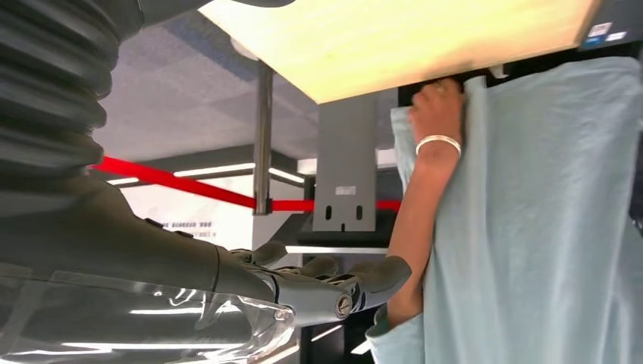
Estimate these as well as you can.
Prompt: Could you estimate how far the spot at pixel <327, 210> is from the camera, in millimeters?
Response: 1060 millimeters.

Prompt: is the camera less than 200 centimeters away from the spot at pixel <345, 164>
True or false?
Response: True.

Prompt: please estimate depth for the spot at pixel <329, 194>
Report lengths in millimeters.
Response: 1073 millimeters.

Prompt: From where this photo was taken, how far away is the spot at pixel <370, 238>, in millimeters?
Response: 989 millimeters.

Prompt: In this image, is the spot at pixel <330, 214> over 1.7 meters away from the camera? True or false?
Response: False.

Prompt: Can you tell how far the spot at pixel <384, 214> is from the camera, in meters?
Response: 1.057 meters.

